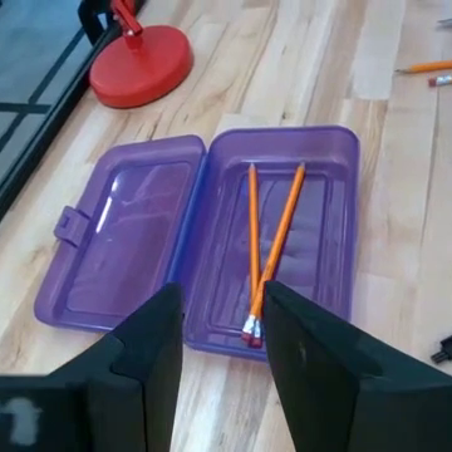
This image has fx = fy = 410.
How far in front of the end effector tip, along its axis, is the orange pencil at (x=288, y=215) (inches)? 10.1 inches
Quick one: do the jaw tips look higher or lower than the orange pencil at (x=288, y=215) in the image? lower
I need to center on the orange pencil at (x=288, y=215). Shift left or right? right
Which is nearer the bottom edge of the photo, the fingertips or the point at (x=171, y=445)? the point at (x=171, y=445)
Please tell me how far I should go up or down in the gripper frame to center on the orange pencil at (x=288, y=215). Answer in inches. 2.3 inches down
